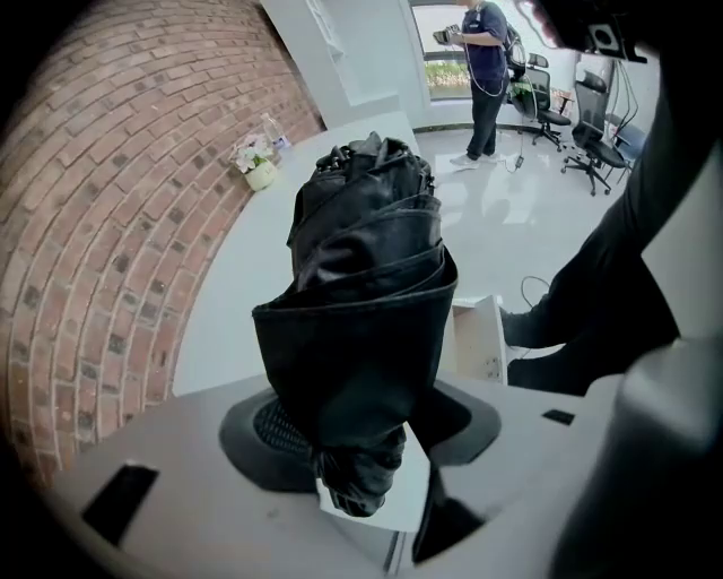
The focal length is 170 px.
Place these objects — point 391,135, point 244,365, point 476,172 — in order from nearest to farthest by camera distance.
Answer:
point 244,365 < point 391,135 < point 476,172

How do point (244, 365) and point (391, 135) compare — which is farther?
point (391, 135)

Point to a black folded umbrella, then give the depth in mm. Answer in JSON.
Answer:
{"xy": [368, 261], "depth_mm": 63}

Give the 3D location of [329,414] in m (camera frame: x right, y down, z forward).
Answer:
(-0.015, 0.061, 0.069)

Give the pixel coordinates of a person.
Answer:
(486, 68)

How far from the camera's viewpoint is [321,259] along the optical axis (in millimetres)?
67

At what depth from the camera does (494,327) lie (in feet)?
0.96

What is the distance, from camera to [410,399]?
0.07 m

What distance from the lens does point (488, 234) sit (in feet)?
3.29

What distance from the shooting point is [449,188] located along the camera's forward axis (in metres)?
1.29

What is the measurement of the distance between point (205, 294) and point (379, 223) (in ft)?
1.71

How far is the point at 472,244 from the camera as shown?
1.01 m

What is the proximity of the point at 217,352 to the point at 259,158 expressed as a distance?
605 millimetres

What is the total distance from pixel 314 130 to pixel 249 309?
1466 millimetres

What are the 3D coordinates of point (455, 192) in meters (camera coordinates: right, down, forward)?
(0.817, -0.807, 1.247)

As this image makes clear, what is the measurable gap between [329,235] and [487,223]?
1426 millimetres

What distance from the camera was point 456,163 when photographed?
1.41 m

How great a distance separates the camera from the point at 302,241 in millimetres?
74

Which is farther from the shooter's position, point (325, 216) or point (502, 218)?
point (502, 218)
